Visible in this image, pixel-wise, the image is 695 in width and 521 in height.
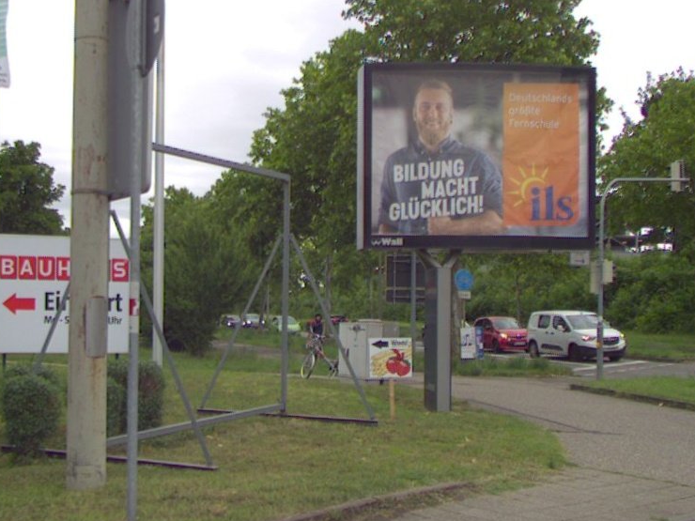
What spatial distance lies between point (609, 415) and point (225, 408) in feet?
20.1

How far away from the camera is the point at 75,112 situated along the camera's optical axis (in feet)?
22.8

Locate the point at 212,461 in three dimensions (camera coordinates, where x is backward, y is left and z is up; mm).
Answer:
(-8406, 1227, -1771)

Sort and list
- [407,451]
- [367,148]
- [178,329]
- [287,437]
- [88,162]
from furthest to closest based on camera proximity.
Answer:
[178,329], [367,148], [287,437], [407,451], [88,162]

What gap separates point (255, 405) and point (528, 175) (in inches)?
228

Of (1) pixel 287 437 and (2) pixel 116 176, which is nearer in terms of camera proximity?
(2) pixel 116 176

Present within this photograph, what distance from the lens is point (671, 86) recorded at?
48705 millimetres

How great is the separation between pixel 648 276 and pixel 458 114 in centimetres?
6300

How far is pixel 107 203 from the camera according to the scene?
699 cm

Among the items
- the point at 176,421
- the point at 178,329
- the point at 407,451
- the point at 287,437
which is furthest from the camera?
the point at 178,329

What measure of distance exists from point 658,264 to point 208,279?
5480 cm

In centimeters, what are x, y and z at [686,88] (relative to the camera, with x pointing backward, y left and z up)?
(-4844, -1579, 780)

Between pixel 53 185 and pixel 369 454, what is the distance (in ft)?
75.7

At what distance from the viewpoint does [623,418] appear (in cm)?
1446

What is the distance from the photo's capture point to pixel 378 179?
49.0 ft

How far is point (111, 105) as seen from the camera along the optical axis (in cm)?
718

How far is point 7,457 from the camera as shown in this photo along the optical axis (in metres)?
8.18

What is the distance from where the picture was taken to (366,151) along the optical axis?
49.1ft

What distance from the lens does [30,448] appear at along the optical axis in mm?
8216

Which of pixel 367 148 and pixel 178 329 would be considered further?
pixel 178 329

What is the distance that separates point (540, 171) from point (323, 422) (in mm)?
6146

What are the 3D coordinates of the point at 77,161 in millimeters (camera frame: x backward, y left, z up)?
(-6869, 2039, 723)

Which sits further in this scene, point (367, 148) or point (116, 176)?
point (367, 148)
